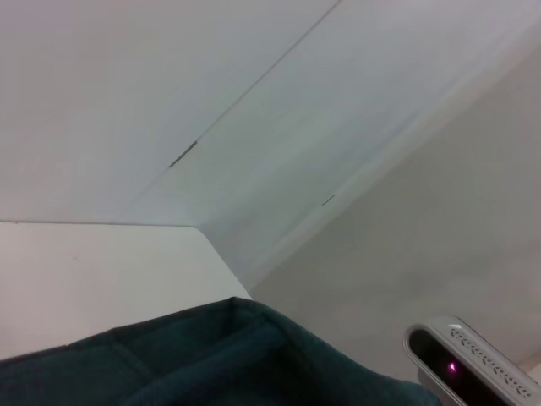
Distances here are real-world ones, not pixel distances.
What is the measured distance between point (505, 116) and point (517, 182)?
205 millimetres

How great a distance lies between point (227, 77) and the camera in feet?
1.703

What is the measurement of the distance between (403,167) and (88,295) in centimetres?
134.4

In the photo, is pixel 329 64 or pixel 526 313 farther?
pixel 526 313

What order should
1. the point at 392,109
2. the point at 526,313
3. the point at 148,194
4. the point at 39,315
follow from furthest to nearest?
the point at 526,313 > the point at 392,109 > the point at 148,194 > the point at 39,315

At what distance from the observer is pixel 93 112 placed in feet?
1.412

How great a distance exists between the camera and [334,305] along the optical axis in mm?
1733

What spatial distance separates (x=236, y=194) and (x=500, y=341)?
3.788ft

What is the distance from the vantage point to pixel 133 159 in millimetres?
532

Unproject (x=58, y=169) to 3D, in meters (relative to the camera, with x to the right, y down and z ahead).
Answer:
(-0.185, -0.032, 0.465)

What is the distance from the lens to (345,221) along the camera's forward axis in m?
1.727

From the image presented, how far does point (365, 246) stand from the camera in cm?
170.6

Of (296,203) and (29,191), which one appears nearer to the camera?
(29,191)

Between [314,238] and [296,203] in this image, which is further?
[314,238]

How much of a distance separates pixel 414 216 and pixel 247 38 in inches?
50.93

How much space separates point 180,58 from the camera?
445 mm

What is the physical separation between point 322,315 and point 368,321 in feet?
0.498

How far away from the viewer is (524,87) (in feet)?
5.176

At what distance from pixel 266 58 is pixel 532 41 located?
1.137 metres

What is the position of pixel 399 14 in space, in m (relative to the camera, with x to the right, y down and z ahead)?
(0.171, -0.244, 0.664)

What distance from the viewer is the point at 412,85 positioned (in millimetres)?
965

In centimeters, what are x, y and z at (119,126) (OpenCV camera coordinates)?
(-13.3, -7.2, 47.1)

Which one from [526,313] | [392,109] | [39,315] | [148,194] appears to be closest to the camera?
[39,315]
